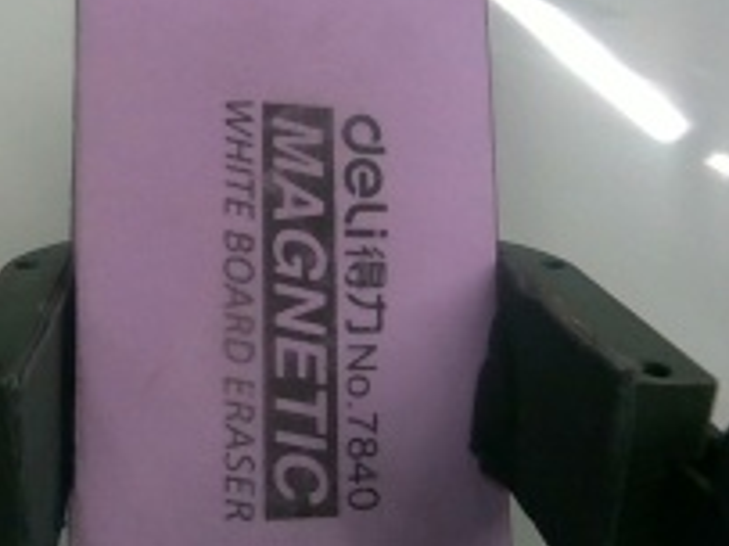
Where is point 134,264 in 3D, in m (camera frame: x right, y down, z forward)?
(-0.024, -0.001, 0.079)

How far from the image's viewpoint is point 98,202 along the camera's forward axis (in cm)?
7.8

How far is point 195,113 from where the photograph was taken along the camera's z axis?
3.21 inches

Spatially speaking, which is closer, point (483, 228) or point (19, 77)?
point (483, 228)

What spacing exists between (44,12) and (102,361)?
0.304 feet

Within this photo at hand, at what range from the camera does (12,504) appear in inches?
2.44

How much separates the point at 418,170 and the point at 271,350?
2.6 cm

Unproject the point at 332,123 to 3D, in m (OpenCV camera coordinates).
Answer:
(-0.004, -0.016, 0.087)

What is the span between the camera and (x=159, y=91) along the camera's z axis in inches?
3.17

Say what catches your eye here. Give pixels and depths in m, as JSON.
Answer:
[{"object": "eraser", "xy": [285, 242], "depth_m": 0.084}]

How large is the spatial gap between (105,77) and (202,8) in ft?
0.043

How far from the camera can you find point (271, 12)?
8.5 centimetres

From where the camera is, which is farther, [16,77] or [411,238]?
[16,77]

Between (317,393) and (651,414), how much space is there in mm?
31

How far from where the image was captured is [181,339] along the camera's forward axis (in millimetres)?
79

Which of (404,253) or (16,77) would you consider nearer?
(404,253)

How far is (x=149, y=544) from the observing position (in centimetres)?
7.5

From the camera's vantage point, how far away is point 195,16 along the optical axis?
0.270 ft
